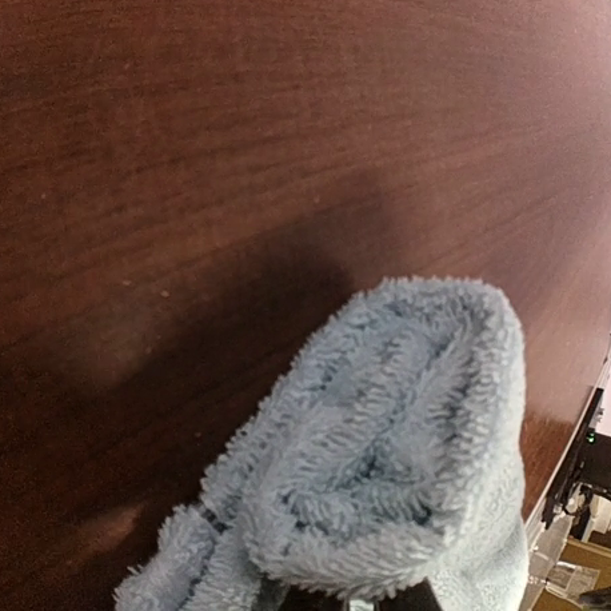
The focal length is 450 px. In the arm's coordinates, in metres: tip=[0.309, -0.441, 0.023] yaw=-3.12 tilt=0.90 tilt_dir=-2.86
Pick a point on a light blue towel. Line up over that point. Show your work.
Light blue towel: pixel (368, 483)
Where the gripper would land: (304, 505)
Error right in the picture ≈ -0.011 m (as if seen from straight overhead; perspective puts the point's pixel right of the landing spot)
Error up in the picture ≈ 0.026 m
Picture right, in the arm's axes = (cos(yaw), sin(yaw)) = (cos(-3.12), sin(-3.12)) = (-1.000, -0.022)
Picture up, in the arm's axes = (-sin(yaw), cos(yaw)) = (0.022, -1.000)
Move = error right × picture right + error up × picture up = -0.011 × (-1.000, -0.022) + 0.026 × (0.022, -1.000) = (0.012, -0.026) m
Target = tip + move = (0.309, -0.441) + (0.012, -0.026) = (0.321, -0.467) m
Distance to move = √(0.012² + (-0.026)²) = 0.029 m
Lined up already (within 0.02 m)? 0.029 ≥ 0.02, so no
